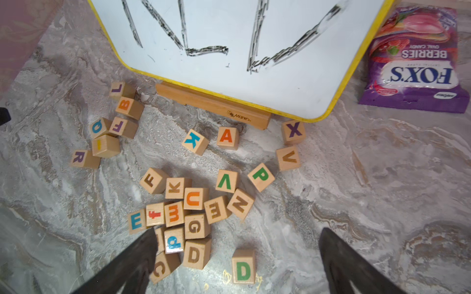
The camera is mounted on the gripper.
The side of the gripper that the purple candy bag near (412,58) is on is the right.
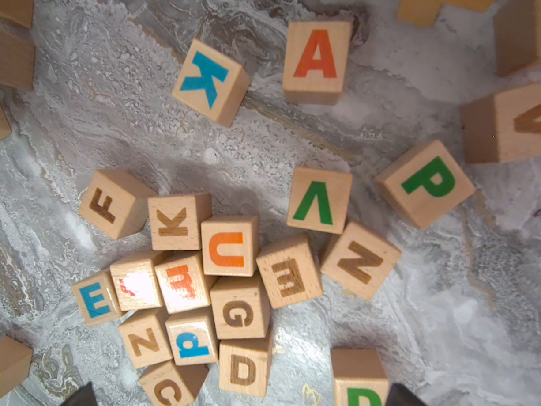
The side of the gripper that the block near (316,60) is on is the right.
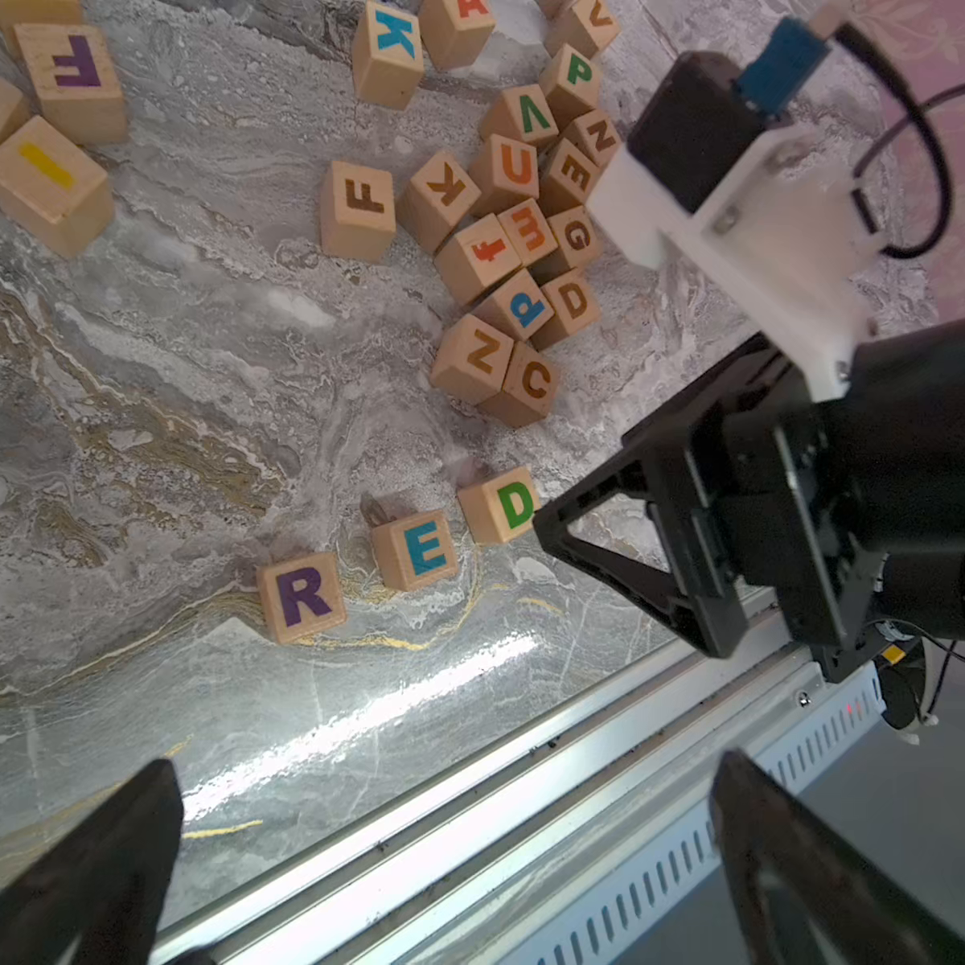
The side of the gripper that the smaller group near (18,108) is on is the left.
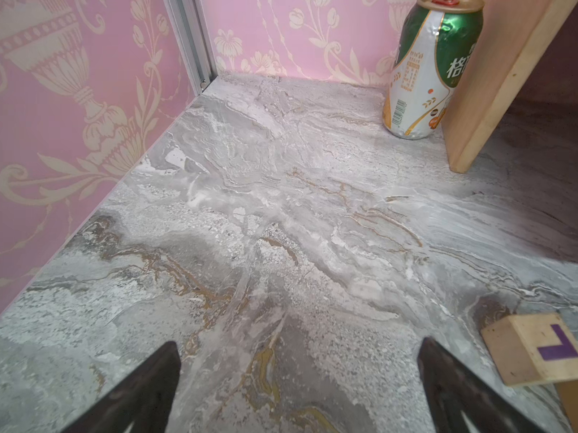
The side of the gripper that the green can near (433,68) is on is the right.
